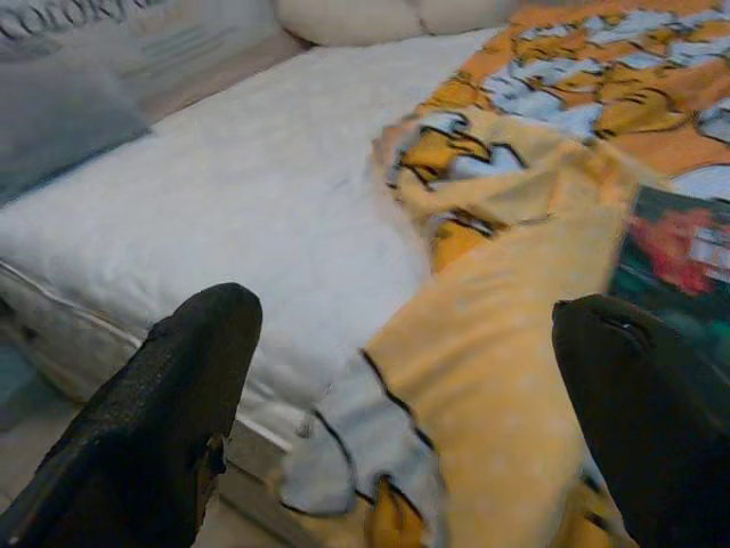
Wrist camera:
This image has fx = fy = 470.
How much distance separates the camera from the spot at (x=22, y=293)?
The depth is 32.8 in.
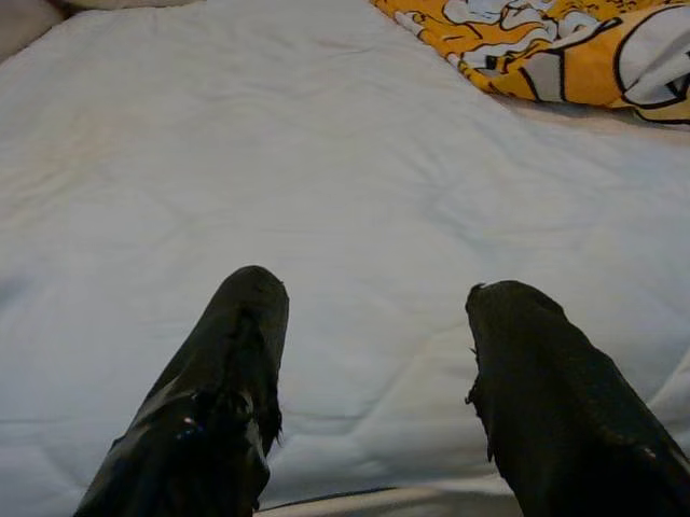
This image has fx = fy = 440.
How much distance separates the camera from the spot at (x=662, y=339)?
The depth is 11.5 in.
